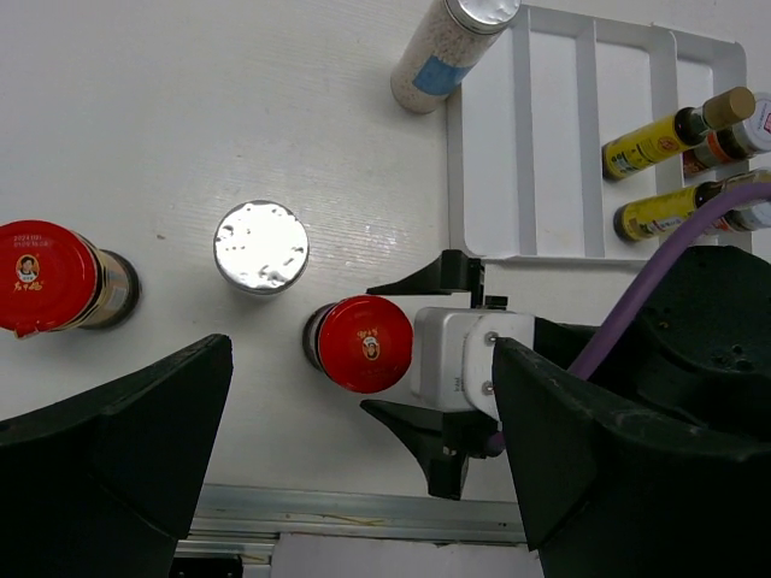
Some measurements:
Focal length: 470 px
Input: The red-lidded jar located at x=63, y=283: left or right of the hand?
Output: Left.
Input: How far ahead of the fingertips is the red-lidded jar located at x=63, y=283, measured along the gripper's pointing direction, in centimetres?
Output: 9.5 centimeters.
